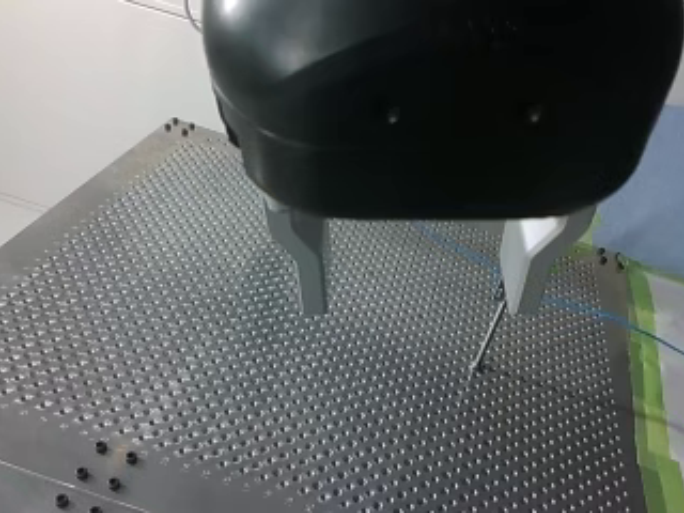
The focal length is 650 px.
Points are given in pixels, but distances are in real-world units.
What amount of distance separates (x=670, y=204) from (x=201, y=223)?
36.65 inches

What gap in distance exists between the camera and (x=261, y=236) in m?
0.933

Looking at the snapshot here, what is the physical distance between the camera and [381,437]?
67.5cm

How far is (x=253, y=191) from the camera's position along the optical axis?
1.031 meters

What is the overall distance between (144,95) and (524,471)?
4.603 ft

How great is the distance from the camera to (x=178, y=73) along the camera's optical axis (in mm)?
1650

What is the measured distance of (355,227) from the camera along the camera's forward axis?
1.006 m

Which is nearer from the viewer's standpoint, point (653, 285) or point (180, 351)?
point (180, 351)

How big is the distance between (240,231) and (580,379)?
502mm

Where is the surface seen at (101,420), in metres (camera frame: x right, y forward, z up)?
(-0.228, 0.625, -0.156)

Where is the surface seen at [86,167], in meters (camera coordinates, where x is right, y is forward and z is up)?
(-0.721, 1.884, 0.250)

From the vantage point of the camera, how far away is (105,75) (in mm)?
1706

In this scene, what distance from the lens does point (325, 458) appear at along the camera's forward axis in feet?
2.090

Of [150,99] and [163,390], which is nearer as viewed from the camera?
[163,390]

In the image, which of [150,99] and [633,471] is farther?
[150,99]

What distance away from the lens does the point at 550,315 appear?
919 mm

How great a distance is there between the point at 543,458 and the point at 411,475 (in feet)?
0.526
